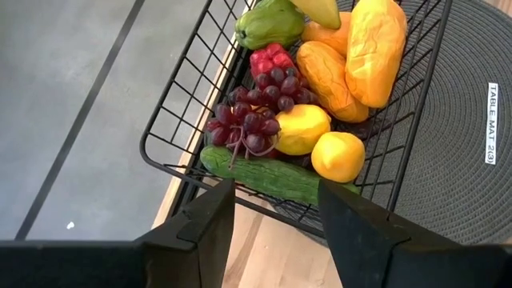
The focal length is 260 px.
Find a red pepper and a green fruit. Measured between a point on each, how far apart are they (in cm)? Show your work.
Red pepper: pixel (270, 57), depth ≈ 30.4 cm
Green fruit: pixel (270, 24), depth ≈ 30.5 cm
Offset across the image ≈ 3.9 cm
Depth offset = 30.5 − 30.4 = 0.1 cm
Distance = √(offset across the image² + depth offset²) = √(3.9² + 0.1²) = 3.9 cm
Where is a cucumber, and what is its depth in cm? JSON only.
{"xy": [280, 179], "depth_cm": 26.7}
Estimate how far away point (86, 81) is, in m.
1.630
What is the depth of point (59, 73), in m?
1.705
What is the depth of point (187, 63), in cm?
146.2
